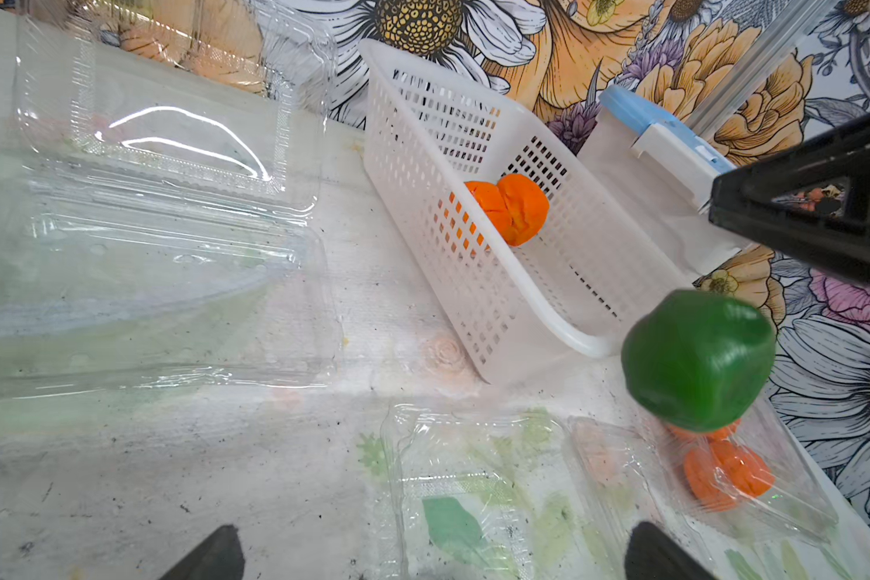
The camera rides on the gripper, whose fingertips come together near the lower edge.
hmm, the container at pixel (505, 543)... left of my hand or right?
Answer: right
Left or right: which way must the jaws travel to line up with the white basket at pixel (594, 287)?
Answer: right
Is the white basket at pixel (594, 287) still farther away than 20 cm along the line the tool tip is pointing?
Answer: yes
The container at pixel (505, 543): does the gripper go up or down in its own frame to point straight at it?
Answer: down
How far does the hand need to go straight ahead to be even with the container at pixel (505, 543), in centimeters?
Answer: about 9.4 cm
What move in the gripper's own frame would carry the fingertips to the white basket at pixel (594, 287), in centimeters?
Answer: 18.1 cm to the right, 8.2 cm down and 36.8 cm forward
